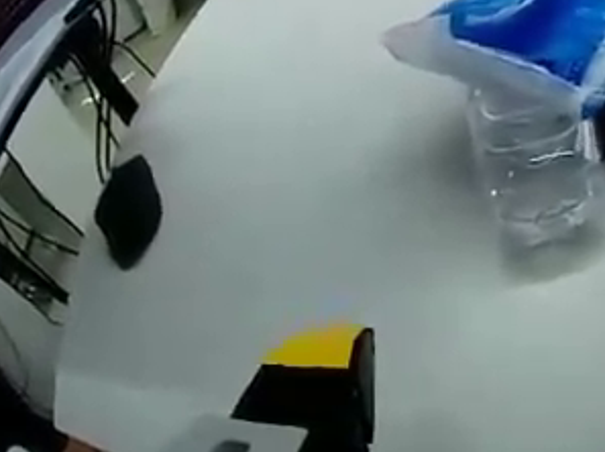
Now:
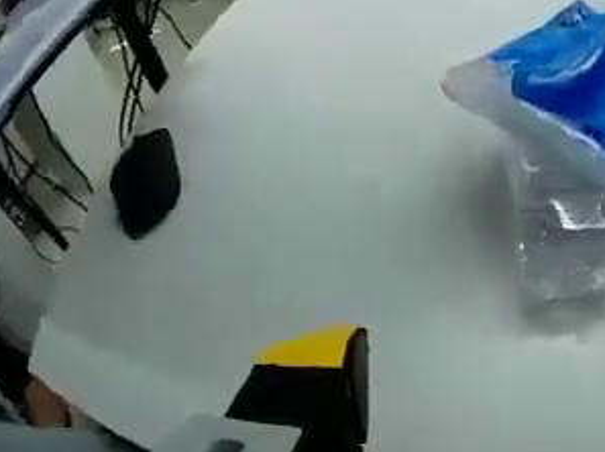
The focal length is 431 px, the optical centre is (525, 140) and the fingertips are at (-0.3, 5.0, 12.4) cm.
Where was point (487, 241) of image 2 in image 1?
[463, 199]
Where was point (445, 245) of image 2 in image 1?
[423, 213]
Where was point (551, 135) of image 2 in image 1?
[496, 69]
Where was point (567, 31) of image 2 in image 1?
out of view
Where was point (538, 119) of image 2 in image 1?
[481, 55]
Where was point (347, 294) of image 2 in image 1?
[340, 283]
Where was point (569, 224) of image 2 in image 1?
[536, 160]
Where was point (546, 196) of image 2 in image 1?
[510, 138]
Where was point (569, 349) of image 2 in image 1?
[559, 291]
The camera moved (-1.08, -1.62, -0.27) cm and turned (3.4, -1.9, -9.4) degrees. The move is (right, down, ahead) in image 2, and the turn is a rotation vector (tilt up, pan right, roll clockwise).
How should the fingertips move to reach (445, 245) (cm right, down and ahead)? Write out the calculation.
In image 1: (423, 213)
Lens distortion: too large to triangulate
Depth by eye ≈ 21.6 cm
Right of the camera ≈ -4.2 cm
Down from the camera ≈ 5.4 cm
Offset = (right, down, depth) − fingertips = (-4.2, 5.4, 21.6) − (-0.3, 5.0, 12.4) = (-3.9, 0.4, 9.2) cm
Would the fingertips close on that exact spot? no
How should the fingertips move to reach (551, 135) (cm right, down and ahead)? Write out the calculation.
In image 1: (496, 69)
Lens distortion: small
Without the rotation = (496, 69) rotated by (-3.4, 1.9, 9.4) degrees = (520, 92)
Disparity in y = 92 − 135 = -43 px
Pixels from centre = 92 − 140 = -48 px
Depth = (focal length × move down − pixels from centre × move ahead) / disparity = (431 × (-1.62) − (-48) × (-0.27)) / (-43) = (-698.22 − 12.96) / (-43) = -711.18 / (-43) = 16.5 cm
Right of the camera = (x − centre x) × depth / focal length = (551 − 525) × 16.5 / 431 = 1.0 cm
Down from the camera = (y − centre y) × depth / focal length = (135 − 140) × 16.5 / 431 = -0.2 cm
Offset = (right, down, depth) − fingertips = (1.0, -0.2, 16.5) − (-0.3, 5.0, 12.4) = (1.3, -5.2, 4.1) cm
Would the fingertips close on that exact spot? no
